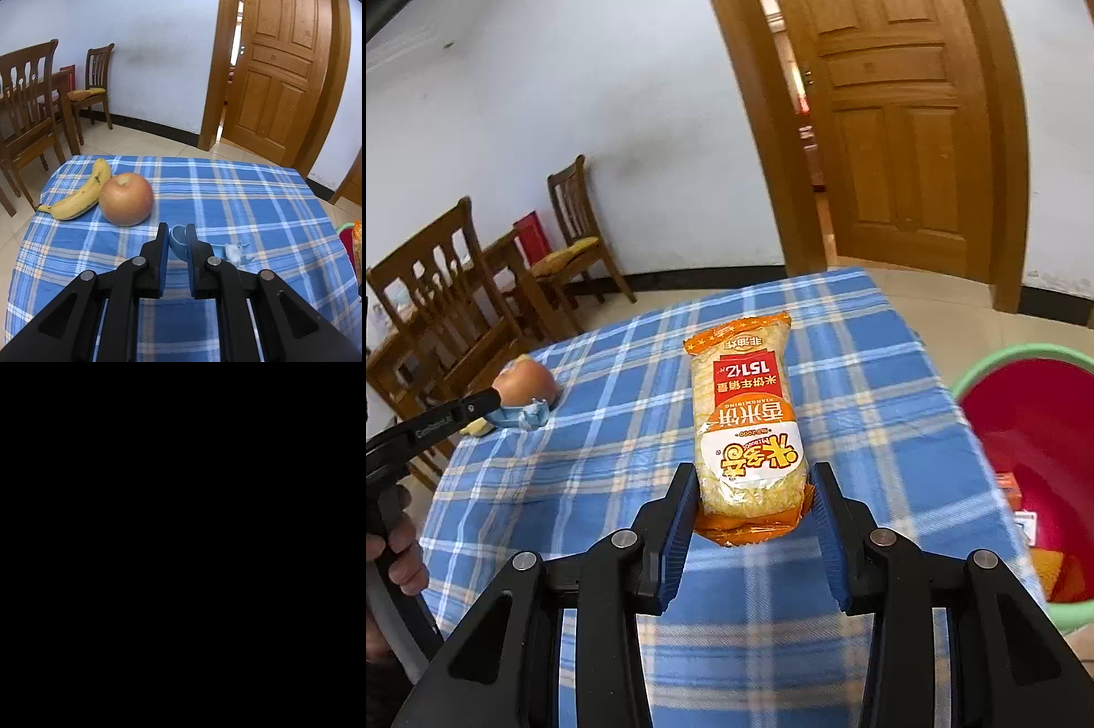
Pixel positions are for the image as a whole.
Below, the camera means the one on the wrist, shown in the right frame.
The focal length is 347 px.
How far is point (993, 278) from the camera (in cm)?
111.7
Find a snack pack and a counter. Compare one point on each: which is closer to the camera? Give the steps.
Snack pack: pixel (747, 425), depth ≈ 11.9 cm
Counter: pixel (630, 392), depth ≈ 32.0 cm
Depths: 11.9 < 32.0
Closer to the camera: snack pack
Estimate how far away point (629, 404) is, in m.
0.307
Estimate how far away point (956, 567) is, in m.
0.065
